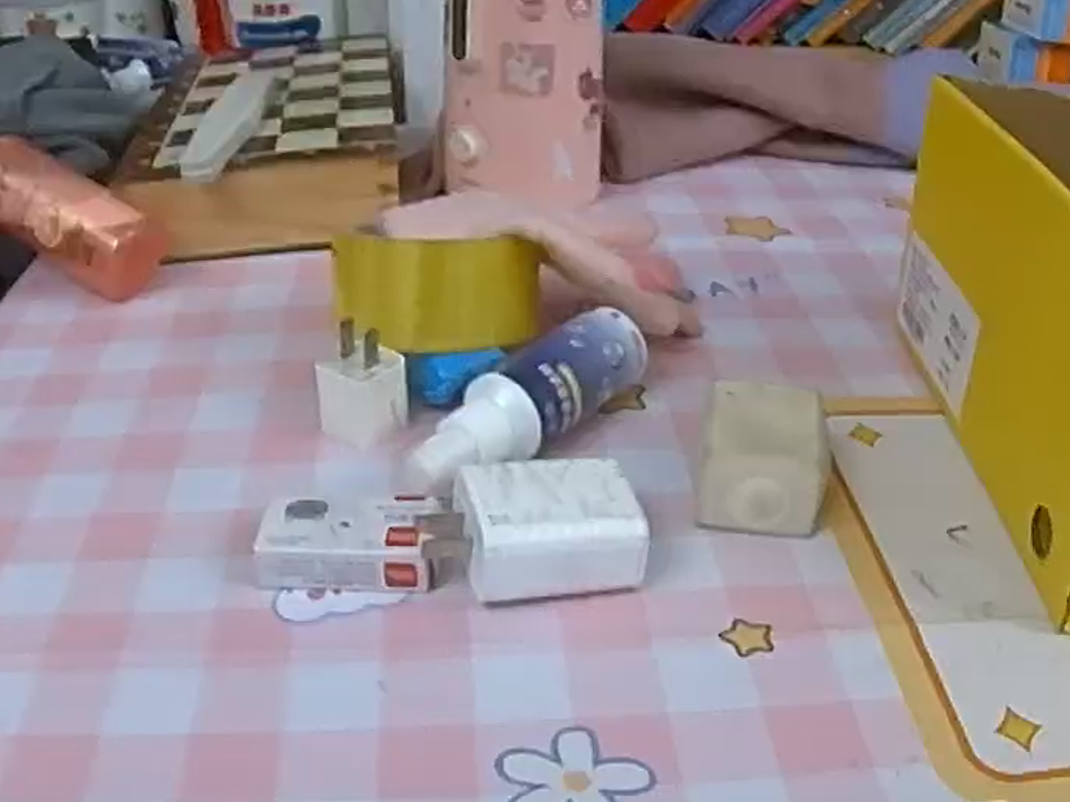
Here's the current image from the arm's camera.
If a pan meant to centre the beige block at <763, 461> went the right way but far too far, which edge of the view would the beige block at <763, 461> drift toward, left or right? -> Left
If the white plug were exchanged with the white adapter, would the white plug have to travel rightward in the camera's view? -> Yes
A tight bounding box around the beige block at <763, 461> must grow to also include the pink cylinder at <524, 55>. Which side edge has to be pushed outward, the right or left one? -> Left
Which of the beige block at <763, 461> or the pink cylinder at <524, 55> survives longer if the picture is cropped upward from its bottom? -> The pink cylinder
If a robot cleared objects in order of distance from the camera, farthest first, would the beige block at <763, 461> be cleared before the pink cylinder at <524, 55>? -> No
If I crop a thin strip at a time from the left side, which of the white adapter or the white plug stays in the picture longer? -> The white adapter
